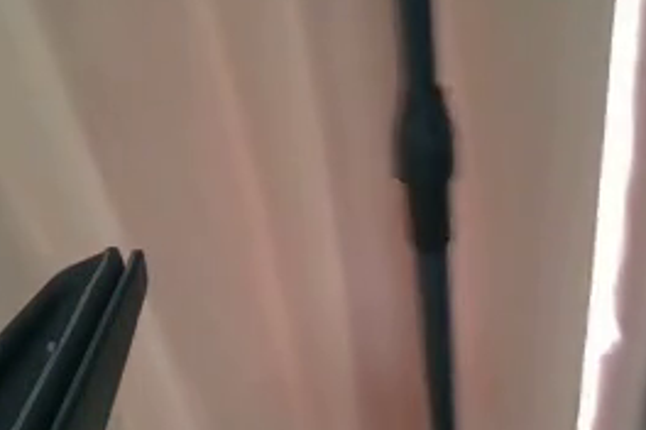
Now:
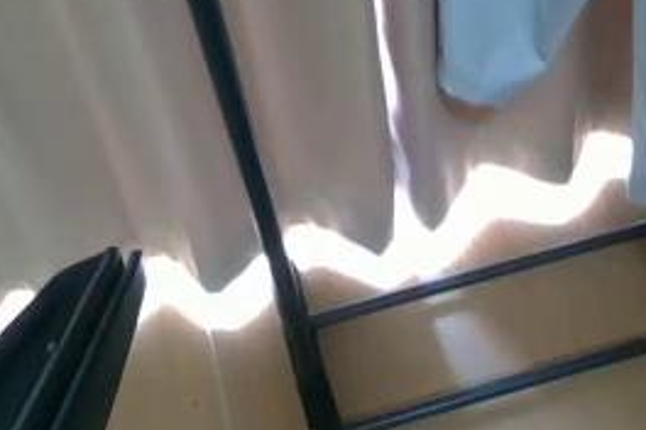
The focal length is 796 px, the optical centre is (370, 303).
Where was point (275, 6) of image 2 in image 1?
[492, 409]
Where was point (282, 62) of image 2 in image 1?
out of view
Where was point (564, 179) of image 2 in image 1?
out of view
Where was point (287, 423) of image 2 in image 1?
out of view
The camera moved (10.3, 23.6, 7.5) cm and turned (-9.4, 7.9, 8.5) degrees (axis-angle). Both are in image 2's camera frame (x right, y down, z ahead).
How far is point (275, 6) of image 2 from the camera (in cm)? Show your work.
In image 1: (492, 409)
Lens distortion: small
Corrected for the turn = (492, 409) rotated by (9.4, -7.9, -8.5) degrees = (385, 267)
Disparity in y = 267 − 6 = 261 px
Pixels from centre = 267 − 303 = -36 px
Depth = (focal length × move down − pixels from centre × move ahead) / disparity = (796 × 23.6 − (-36) × 7.5) / 261 = (18785.6 − (-270)) / 261 = 19055.6 / 261 = 73.0 cm
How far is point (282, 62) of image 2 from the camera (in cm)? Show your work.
In image 1: out of view, so can't triangulate
Estimated depth ≈ 77.4 cm
